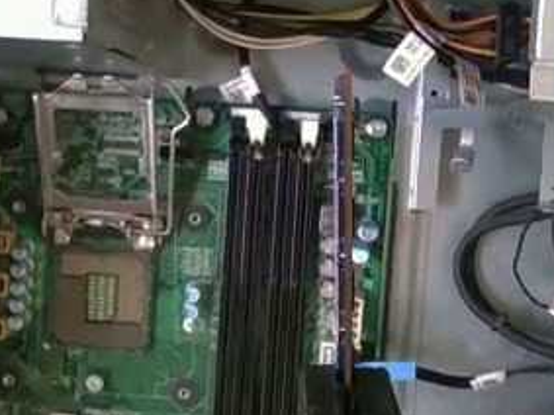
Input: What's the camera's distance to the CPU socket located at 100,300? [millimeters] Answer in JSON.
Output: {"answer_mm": 334}
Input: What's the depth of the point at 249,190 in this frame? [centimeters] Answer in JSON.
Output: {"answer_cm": 32.3}
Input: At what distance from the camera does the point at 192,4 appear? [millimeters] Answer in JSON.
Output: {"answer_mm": 308}
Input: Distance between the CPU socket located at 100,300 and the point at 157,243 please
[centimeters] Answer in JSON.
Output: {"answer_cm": 3.5}
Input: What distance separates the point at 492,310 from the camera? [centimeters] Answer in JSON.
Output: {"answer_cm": 34.1}
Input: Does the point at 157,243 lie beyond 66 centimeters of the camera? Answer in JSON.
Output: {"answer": false}
